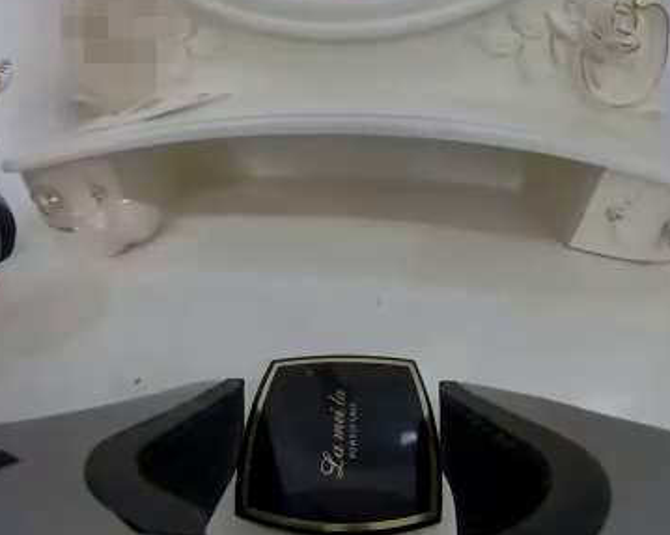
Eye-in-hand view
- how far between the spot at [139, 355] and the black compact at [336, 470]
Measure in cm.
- Roughly 12.3 centimetres.
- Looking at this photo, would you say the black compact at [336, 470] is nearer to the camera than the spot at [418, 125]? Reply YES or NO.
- YES.
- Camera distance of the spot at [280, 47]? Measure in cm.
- Roughly 21.0 centimetres.
